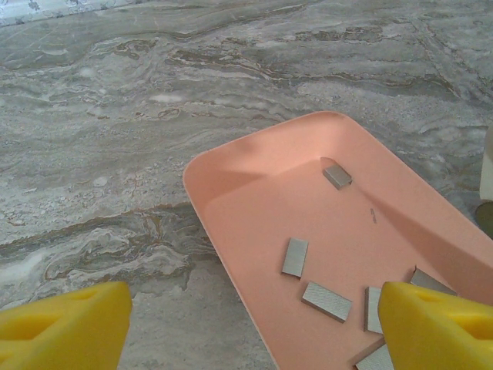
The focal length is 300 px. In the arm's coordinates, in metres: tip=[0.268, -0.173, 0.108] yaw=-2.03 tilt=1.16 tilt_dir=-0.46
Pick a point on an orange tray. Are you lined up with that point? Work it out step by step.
Orange tray: at (232, 162)
Where the gripper would land if lowered straight down: (253, 360)
Offset right in the image ≈ -0.015 m
Offset up in the image ≈ 0.119 m
Image right, in the arm's axes = (cos(yaw), sin(yaw)) = (cos(-2.03), sin(-2.03)) = (-0.443, -0.896)
Image up, in the arm's axes = (-sin(yaw), cos(yaw)) = (0.896, -0.443)
Move = offset right × image right + offset up × image up = -0.015 × (-0.443, -0.896) + 0.119 × (0.896, -0.443) = (0.113, -0.039) m
New position = tip + move = (0.268, -0.173) + (0.113, -0.039) = (0.381, -0.212) m
Distance to move = √(0.113² + (-0.039)²) = 0.120 m
Lined up (within 0.02 m)? 0.120 ≥ 0.02, so no
